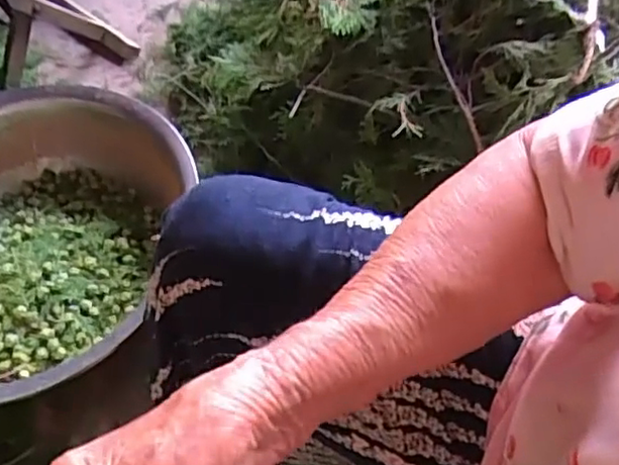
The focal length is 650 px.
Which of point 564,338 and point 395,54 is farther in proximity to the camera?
point 395,54

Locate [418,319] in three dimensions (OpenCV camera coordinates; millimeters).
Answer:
(49, 39, 289)

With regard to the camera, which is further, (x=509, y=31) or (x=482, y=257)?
(x=509, y=31)

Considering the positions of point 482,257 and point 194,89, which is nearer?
point 482,257

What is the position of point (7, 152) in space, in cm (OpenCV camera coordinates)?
(-42.5, -11.3, 90.8)

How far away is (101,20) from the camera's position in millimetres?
1134

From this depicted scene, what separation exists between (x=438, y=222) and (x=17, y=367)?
62.2cm

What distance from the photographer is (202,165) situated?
0.94 metres

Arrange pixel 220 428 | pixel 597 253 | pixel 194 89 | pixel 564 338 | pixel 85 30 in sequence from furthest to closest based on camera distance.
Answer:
pixel 85 30 > pixel 194 89 > pixel 564 338 > pixel 597 253 > pixel 220 428

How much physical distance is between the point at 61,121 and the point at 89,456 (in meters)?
0.73

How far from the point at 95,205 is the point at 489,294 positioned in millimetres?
721

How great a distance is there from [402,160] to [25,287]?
0.48 meters

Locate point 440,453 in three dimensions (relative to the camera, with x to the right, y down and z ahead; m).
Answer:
(0.085, 0.143, 0.419)

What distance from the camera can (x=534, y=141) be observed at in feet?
1.02

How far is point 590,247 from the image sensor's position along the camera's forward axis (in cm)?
29.6

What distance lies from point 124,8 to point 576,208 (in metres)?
1.07

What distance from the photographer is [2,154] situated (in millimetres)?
907

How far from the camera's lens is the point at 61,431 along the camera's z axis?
30.75 inches

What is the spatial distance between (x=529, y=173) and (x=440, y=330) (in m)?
0.09

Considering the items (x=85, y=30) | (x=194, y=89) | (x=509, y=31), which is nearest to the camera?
(x=509, y=31)

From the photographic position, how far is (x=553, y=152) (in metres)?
0.30

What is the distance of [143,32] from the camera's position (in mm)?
1183

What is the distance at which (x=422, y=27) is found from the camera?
28.15 inches
